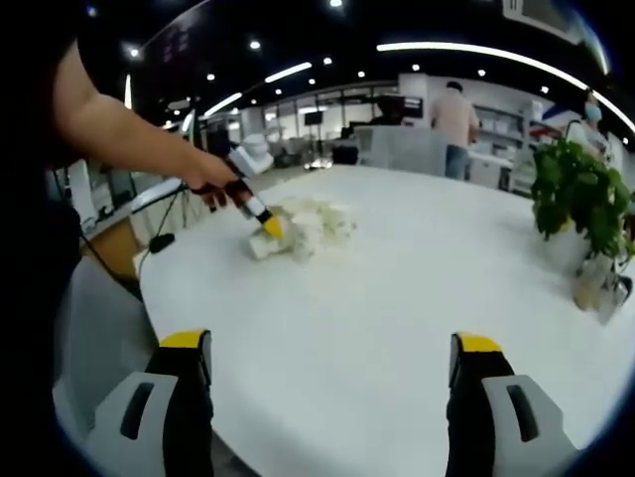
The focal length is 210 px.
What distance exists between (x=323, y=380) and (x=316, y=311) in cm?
10.6

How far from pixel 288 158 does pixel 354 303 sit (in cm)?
566.2

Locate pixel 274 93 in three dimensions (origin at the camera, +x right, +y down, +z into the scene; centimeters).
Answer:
(-152.5, -423.0, 481.3)

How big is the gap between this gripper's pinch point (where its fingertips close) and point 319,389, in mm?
117

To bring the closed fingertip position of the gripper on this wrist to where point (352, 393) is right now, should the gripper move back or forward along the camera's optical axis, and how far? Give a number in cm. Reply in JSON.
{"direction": "forward", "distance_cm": 4.7}

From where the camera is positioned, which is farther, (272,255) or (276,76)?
(276,76)

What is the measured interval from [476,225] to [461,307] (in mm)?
333

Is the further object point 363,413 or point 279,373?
point 279,373

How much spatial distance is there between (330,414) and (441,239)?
0.40 m

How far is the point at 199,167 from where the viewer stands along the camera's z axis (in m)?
0.28

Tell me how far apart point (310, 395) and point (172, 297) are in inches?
12.38

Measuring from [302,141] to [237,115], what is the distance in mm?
2123

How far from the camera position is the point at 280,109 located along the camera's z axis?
16.629ft

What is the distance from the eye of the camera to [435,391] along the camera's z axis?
0.522ft

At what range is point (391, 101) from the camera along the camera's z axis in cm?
228.4

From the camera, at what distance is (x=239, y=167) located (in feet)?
1.07

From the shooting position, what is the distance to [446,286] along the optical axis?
29.6cm

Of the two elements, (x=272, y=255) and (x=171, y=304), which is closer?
(x=171, y=304)

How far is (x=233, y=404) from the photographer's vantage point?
0.520ft

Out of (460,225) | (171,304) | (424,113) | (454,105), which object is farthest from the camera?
(424,113)

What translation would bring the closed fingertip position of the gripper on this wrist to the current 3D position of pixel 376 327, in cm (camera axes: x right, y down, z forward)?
(5.2, 5.6, 12.2)

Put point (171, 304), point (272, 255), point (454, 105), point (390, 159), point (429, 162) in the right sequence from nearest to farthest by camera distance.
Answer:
point (171, 304), point (272, 255), point (429, 162), point (390, 159), point (454, 105)

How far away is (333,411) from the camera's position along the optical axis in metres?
0.16

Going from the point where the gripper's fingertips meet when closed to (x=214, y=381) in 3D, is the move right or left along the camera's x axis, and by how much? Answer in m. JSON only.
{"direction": "left", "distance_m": 0.146}

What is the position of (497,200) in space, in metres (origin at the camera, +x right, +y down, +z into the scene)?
(0.695, -0.167, 0.637)

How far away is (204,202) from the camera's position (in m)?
0.34

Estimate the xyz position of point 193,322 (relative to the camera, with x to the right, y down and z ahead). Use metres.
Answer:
(-0.209, 0.127, 0.262)
